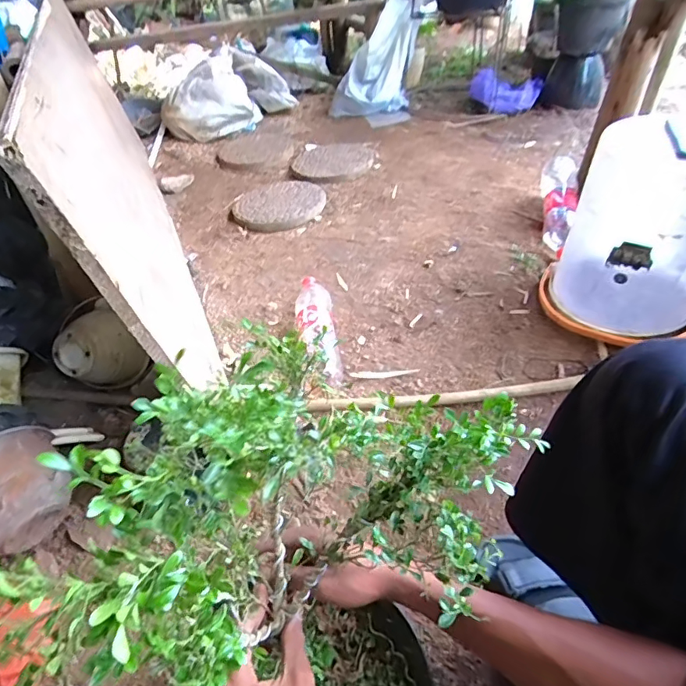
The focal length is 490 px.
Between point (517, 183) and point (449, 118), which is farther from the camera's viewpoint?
point (449, 118)

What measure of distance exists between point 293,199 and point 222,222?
0.242 meters

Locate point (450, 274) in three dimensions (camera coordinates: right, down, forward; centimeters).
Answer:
(27.1, -17.3, 123.4)

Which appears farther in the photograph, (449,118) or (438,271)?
(449,118)

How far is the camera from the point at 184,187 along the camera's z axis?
1.841m

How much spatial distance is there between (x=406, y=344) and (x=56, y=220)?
0.773 metres

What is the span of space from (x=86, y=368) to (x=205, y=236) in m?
0.699

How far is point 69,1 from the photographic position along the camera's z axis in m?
1.949

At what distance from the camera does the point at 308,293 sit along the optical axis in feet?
3.836

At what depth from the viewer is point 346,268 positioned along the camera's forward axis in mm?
1315

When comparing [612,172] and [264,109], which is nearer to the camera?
[612,172]

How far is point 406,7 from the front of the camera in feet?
6.387

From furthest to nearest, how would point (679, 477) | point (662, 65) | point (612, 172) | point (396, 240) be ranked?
point (396, 240) > point (662, 65) > point (612, 172) > point (679, 477)

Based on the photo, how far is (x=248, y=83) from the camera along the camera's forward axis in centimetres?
223.3

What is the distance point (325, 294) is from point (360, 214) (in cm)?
47.6

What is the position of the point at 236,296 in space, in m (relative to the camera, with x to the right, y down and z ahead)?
(-0.279, -0.123, 1.281)

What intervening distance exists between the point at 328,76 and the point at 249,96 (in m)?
0.457

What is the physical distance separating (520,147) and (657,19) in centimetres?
84.1

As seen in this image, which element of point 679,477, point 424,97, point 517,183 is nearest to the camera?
point 679,477

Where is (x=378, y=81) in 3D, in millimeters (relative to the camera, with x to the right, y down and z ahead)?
(156, -1162, 2190)

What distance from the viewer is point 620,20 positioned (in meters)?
1.842

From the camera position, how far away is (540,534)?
21.50 inches

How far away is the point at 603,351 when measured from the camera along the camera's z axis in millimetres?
1008
